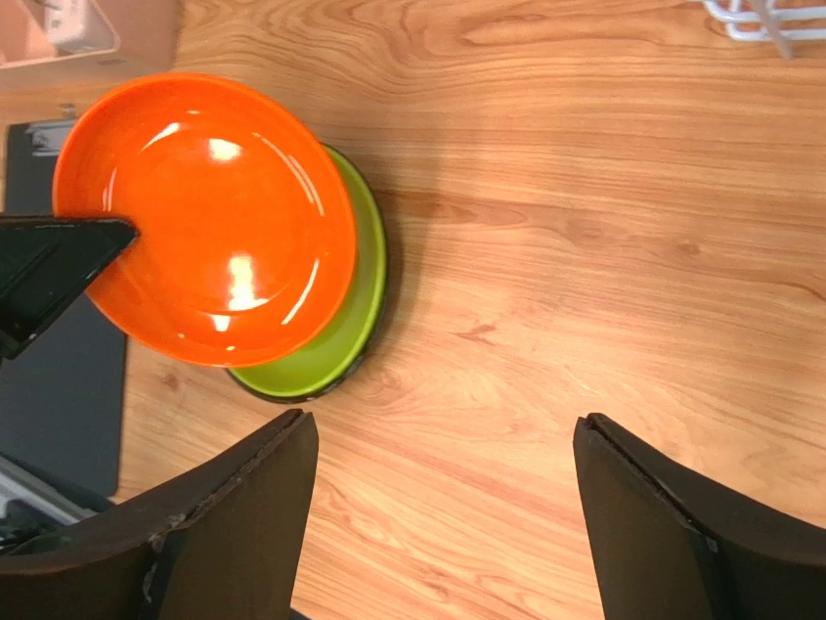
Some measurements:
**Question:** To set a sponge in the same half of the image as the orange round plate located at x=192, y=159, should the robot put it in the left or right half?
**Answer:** left

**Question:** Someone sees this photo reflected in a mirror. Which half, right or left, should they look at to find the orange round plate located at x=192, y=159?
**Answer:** right

